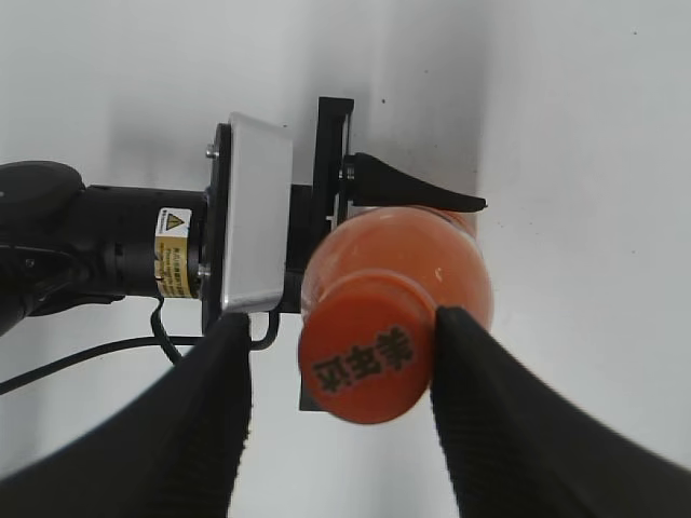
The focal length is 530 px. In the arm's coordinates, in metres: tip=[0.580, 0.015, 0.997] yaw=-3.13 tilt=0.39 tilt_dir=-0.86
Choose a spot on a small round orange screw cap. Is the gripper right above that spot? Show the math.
Small round orange screw cap: pixel (366, 362)
Where the gripper would land: (343, 353)
Offset right in the picture ≈ 0.007 m
Offset up in the picture ≈ 0.003 m
Picture right, in the arm's axes = (cos(yaw), sin(yaw)) = (cos(-3.13), sin(-3.13)) = (-1.000, -0.012)
Picture up, in the arm's axes = (-sin(yaw), cos(yaw)) = (0.012, -1.000)
Move = offset right × picture right + offset up × picture up = 0.007 × (-1.000, -0.012) + 0.003 × (0.012, -1.000) = (-0.007, -0.003) m
New position = tip + move = (0.580, 0.015) + (-0.007, -0.003) = (0.573, 0.012) m
Length of the move = √((-0.007)² + (-0.003)²) = 0.008 m
Lined up (within 0.02 m)? 0.008 < 0.02, so yes
